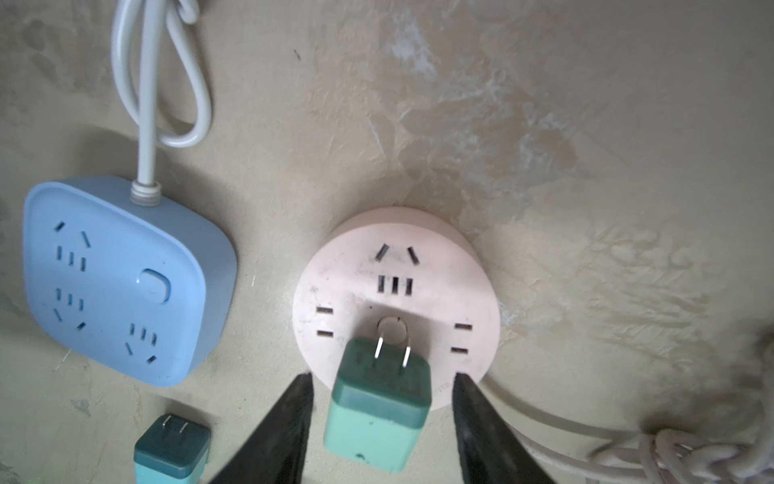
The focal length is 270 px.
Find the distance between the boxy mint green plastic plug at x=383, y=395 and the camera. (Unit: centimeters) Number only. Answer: 11.3
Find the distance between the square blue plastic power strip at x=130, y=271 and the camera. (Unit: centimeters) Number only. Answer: 13.5
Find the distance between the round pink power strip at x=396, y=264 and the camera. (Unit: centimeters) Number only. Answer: 12.1
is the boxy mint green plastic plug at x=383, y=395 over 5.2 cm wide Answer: no
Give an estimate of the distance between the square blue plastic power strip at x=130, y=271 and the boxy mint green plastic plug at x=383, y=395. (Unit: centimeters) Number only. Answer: 13.6
